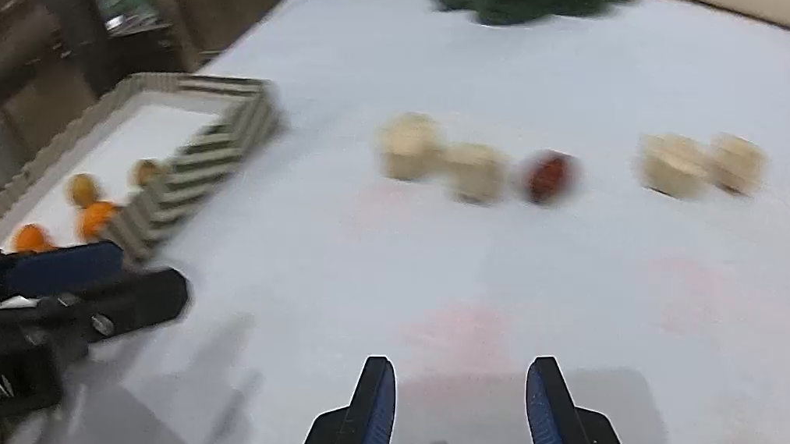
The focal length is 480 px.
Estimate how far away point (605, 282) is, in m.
0.19
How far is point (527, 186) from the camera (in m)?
0.22
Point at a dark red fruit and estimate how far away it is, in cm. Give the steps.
Position in the image: (550, 177)
Endpoints: (527, 199), (570, 156)
Size in pixels = √((570 − 527)² + (199 − 156)²) = 61 px
True size ≈ 2.9 cm
Distance = focal length × true size / size in pixels = 480 × 2.9 / 61 = 22.8 cm
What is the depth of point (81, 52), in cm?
135.7
